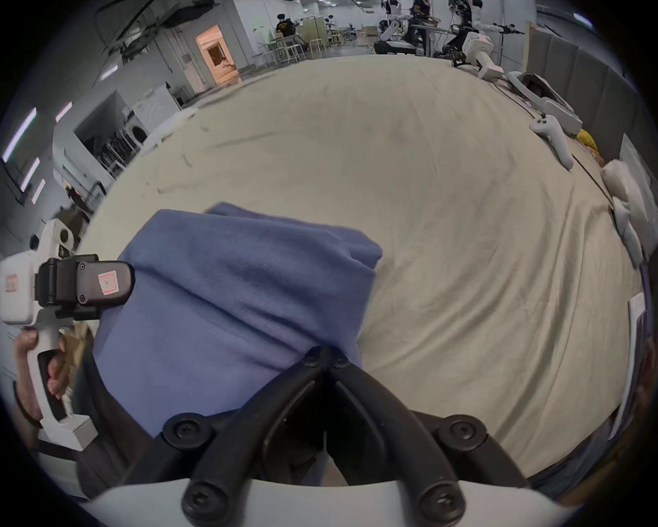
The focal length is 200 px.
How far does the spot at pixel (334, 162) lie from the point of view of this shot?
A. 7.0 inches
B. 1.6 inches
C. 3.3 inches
A

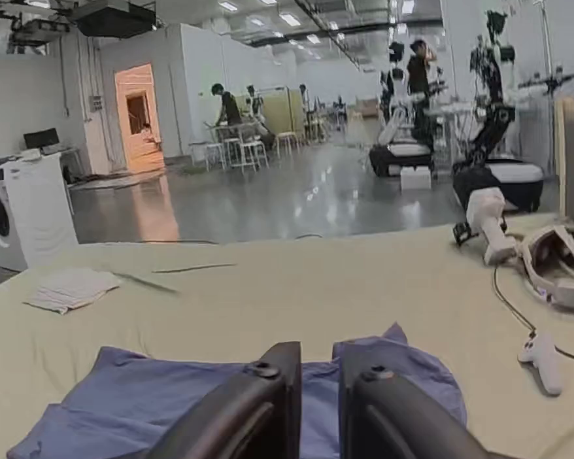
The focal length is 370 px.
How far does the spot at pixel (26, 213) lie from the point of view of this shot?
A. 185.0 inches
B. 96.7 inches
B

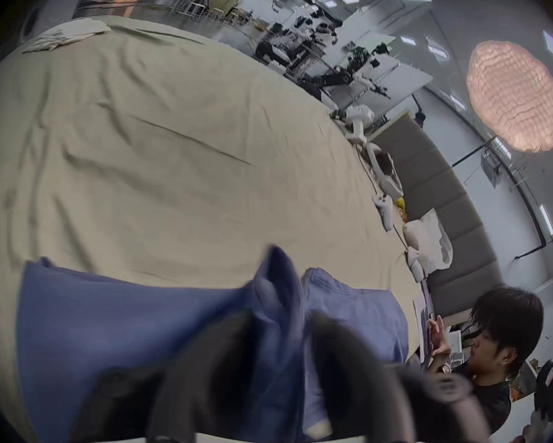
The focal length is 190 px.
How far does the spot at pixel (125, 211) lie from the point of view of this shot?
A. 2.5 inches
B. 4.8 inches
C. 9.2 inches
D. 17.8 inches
B

